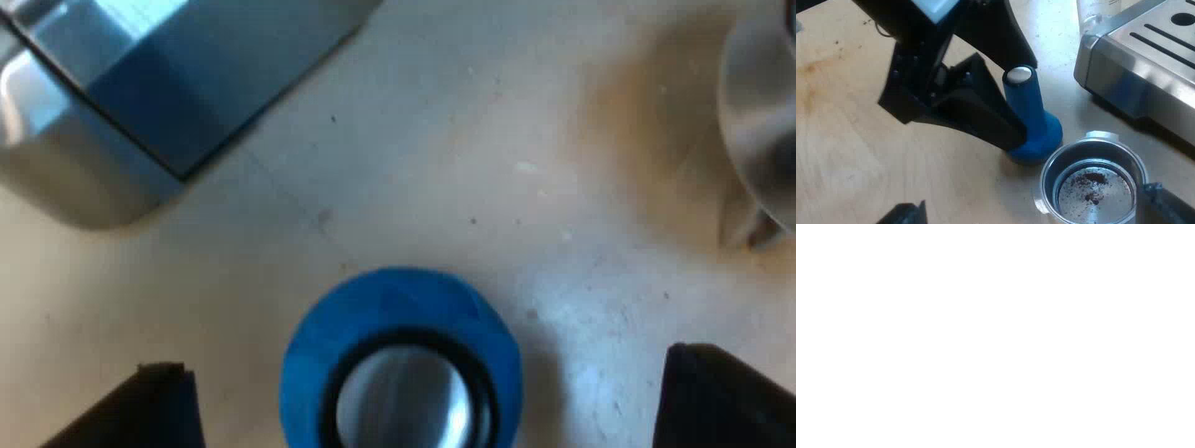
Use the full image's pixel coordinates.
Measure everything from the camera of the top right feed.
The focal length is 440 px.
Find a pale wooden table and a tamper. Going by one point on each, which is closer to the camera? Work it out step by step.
Pale wooden table: at (852, 140), depth ≈ 39.2 cm
Tamper: at (1025, 108), depth ≈ 31.4 cm
Depths: 31.4 < 39.2
Answer: tamper
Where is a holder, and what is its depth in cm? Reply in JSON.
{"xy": [1102, 138], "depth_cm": 25.9}
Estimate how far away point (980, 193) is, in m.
0.330
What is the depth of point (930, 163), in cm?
35.9
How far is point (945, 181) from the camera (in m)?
0.343
